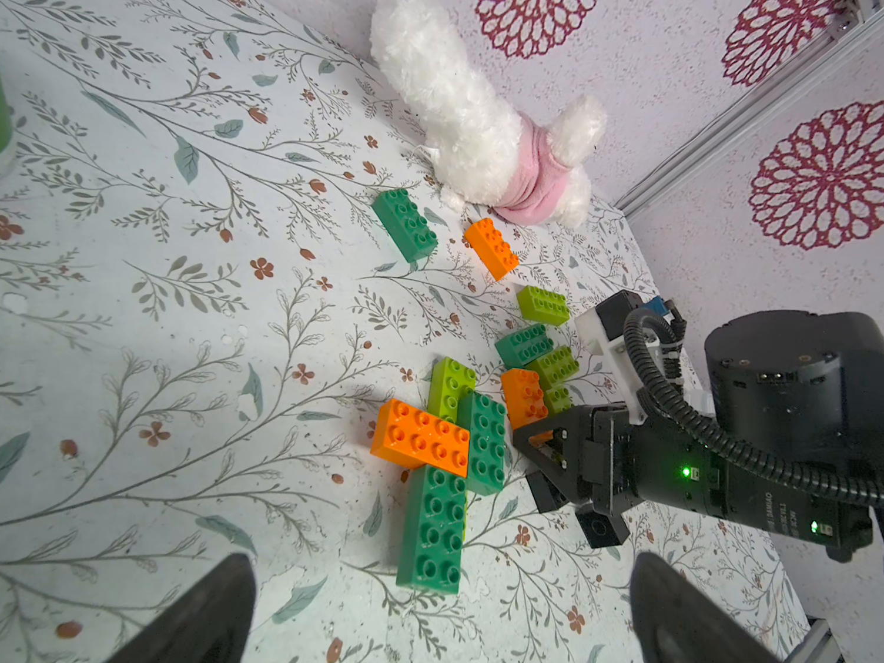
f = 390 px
Along the tool's pointing axis, how far past the tip is the orange brick (cm)? No need to be exact. Answer in a sentence.

Only counting the approach direction, the orange brick is forward of the fingertip plane by 14 centimeters.

You're trying to reach the orange brick. Move left or right? Answer in a sentence.

The lateral correction needed for the orange brick is to the left.

